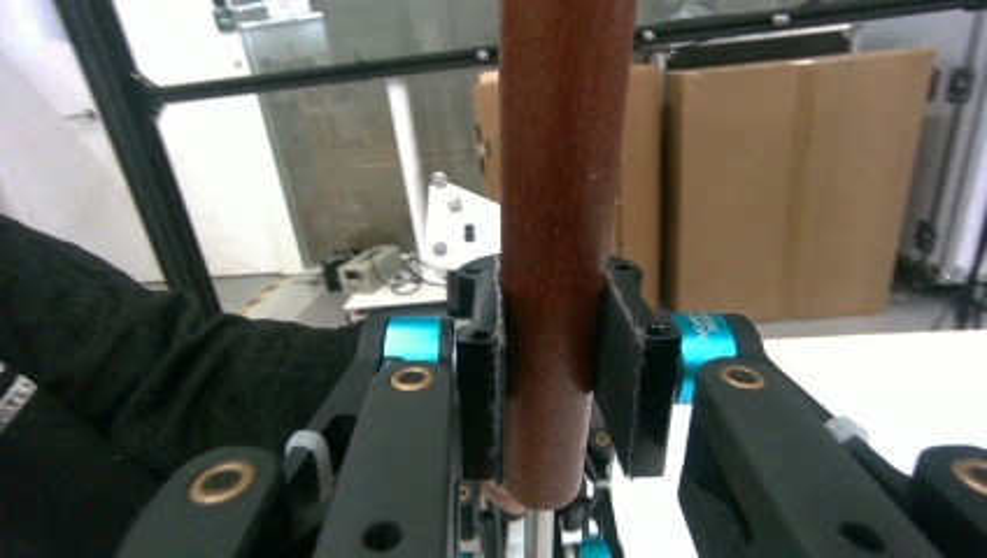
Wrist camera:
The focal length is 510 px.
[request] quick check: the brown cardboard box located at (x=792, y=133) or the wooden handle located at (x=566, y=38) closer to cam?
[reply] the wooden handle
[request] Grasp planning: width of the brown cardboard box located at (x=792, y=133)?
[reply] roughly 780 mm
